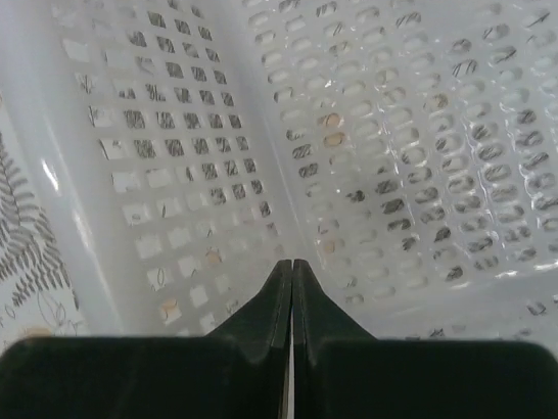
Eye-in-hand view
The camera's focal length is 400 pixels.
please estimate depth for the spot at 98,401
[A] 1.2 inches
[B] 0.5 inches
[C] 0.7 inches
A
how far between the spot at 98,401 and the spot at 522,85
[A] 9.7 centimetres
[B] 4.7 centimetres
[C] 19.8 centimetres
C
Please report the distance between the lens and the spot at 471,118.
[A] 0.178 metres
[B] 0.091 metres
A
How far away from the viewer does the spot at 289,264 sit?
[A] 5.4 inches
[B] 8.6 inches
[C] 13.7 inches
A
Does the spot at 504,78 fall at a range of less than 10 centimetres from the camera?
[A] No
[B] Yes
A
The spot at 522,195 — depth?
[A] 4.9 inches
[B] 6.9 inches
B
